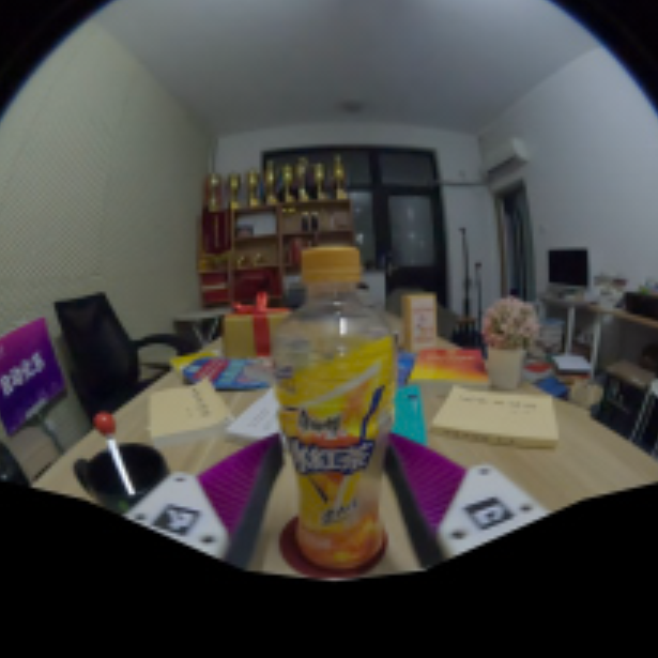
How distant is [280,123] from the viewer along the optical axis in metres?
2.736

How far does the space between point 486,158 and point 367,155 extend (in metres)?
1.608

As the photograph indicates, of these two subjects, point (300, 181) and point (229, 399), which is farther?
point (300, 181)

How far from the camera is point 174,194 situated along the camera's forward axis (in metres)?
2.178

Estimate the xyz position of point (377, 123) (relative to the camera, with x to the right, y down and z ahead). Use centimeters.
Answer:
(60.4, -263.2, 284.5)

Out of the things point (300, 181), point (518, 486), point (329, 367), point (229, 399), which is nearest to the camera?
point (329, 367)

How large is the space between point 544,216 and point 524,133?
0.982 m

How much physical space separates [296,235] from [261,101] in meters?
1.661

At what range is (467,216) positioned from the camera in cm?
310.8

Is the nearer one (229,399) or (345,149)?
(229,399)

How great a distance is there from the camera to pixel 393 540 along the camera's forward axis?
0.563 ft

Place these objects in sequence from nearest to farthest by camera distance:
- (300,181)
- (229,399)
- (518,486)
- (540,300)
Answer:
(518,486) → (229,399) → (540,300) → (300,181)

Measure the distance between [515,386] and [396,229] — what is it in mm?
3083

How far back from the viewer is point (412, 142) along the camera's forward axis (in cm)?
291.8

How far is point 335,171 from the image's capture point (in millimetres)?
2809

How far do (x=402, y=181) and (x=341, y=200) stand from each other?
0.927 meters

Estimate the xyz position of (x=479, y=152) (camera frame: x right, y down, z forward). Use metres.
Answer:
(2.113, -2.486, 2.926)

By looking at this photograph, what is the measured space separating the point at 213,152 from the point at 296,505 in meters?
3.807

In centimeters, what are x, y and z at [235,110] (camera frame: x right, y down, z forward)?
(-106.3, -244.5, 228.8)

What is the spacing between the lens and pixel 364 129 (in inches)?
113.00

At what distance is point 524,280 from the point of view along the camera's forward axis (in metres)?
2.800

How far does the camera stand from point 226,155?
287.1 cm

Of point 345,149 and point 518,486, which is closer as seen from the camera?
point 518,486
